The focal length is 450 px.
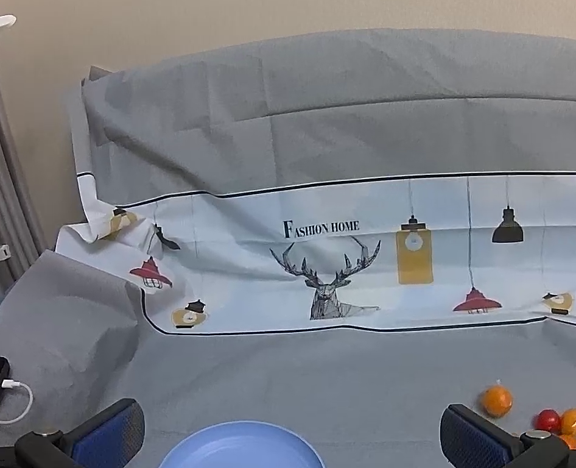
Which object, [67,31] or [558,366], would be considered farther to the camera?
[67,31]

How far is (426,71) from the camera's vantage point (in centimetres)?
67.4

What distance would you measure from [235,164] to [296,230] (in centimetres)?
15.1

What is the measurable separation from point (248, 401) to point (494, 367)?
1.125ft

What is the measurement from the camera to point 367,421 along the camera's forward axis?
519 millimetres

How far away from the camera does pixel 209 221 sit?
0.78 m

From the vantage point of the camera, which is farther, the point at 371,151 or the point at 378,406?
the point at 371,151

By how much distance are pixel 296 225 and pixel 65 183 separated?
650 millimetres

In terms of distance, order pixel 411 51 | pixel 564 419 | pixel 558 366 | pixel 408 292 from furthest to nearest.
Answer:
1. pixel 408 292
2. pixel 411 51
3. pixel 558 366
4. pixel 564 419

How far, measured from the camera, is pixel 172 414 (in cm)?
56.1

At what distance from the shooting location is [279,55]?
71.8 centimetres

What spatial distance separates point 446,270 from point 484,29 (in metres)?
0.45

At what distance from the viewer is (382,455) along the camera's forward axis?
0.47 meters

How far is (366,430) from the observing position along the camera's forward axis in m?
0.51

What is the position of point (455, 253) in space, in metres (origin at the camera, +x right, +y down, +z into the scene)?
(0.282, 0.027, 0.735)

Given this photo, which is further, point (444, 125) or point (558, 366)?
point (444, 125)

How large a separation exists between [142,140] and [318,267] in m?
0.38

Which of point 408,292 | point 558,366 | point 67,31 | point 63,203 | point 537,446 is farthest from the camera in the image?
point 63,203

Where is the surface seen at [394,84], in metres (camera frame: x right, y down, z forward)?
(0.166, -0.242, 0.689)

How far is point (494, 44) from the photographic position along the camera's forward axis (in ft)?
2.14

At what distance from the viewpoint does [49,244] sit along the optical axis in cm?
112.5

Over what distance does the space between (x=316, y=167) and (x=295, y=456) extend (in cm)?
44.8

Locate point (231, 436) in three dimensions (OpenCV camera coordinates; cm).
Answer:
(-6.9, 24.0, 50.5)
